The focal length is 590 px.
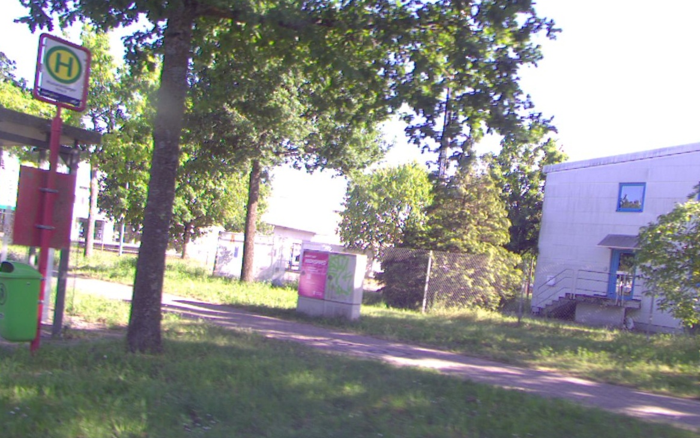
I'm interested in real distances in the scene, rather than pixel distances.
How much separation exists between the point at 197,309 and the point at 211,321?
5.40ft

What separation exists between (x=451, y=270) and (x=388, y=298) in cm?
268

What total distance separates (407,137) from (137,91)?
4106 mm

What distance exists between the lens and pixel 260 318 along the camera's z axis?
1207 cm

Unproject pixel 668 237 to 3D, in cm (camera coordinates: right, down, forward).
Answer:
(761, 37, 1343)

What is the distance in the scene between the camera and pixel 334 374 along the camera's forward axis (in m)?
6.85

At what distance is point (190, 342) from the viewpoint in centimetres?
798

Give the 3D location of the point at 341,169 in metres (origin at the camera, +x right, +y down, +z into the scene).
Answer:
(-0.19, -1.24, 15.89)

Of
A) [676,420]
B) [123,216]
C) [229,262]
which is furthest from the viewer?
[123,216]

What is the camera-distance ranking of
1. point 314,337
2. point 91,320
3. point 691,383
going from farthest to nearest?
point 314,337, point 91,320, point 691,383

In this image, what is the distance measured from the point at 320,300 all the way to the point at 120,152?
11.9m

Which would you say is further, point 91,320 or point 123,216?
point 123,216

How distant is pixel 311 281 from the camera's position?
503 inches

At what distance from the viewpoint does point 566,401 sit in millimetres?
6573

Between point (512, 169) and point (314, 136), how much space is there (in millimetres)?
17662

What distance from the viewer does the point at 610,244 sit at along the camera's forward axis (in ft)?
78.0

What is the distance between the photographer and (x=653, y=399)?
728 cm

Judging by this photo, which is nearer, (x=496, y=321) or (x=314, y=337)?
(x=314, y=337)

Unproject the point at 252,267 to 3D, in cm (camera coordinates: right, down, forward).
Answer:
(-273, 133, 1723)

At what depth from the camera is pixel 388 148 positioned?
17818 mm

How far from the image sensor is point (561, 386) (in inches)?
300

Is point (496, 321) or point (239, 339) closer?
point (239, 339)

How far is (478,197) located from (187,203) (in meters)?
22.7
